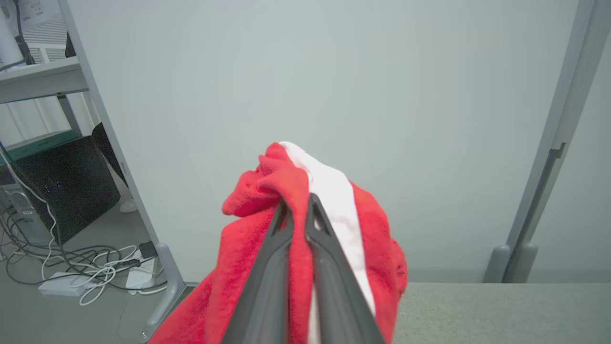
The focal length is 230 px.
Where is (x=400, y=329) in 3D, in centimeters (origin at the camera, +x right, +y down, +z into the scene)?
(11.6, 19.4, 27.9)

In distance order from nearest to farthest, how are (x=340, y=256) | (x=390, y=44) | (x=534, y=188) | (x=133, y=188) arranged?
(x=340, y=256) → (x=390, y=44) → (x=534, y=188) → (x=133, y=188)

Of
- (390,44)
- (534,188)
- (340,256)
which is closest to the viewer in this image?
(340,256)

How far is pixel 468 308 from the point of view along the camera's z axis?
297 millimetres

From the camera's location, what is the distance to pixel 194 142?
535mm

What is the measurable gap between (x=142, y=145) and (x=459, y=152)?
2.318 ft

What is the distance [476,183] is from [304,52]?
0.450 meters

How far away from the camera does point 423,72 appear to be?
430mm

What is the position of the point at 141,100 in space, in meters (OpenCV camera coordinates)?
(-0.355, -0.148, 0.505)

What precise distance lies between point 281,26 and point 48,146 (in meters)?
1.049

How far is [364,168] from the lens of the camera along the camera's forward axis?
1.699 ft

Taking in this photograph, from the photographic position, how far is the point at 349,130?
0.489m

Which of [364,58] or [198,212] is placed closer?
[364,58]

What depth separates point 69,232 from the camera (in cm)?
103.2

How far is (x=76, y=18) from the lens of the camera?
0.445 meters

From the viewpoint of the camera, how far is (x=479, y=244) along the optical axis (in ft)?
1.832

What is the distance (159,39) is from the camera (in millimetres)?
452

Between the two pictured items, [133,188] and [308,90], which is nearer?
[308,90]

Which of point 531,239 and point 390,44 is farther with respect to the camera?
point 531,239

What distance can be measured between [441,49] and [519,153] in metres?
0.271

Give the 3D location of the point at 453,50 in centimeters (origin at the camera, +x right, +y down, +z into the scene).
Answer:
(26.7, -21.1, 41.0)

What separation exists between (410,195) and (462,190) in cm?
10.9

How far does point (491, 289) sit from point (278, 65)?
0.503 meters
